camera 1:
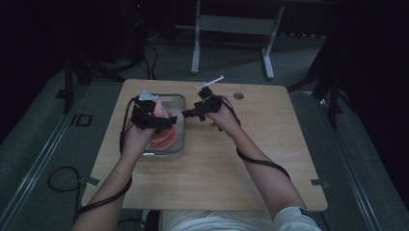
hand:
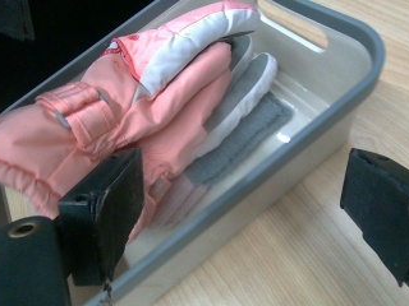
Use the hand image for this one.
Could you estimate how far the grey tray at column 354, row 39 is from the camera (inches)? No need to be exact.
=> Maybe 7 in.
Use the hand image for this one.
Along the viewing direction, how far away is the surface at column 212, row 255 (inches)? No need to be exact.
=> I'd say 9 in.
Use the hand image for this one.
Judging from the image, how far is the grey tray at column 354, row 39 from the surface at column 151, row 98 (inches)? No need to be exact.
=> I get 5 in.
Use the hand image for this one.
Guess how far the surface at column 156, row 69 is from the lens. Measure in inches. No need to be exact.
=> Roughly 7 in from the viewpoint.
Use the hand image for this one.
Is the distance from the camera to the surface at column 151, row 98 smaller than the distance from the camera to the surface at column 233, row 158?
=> yes
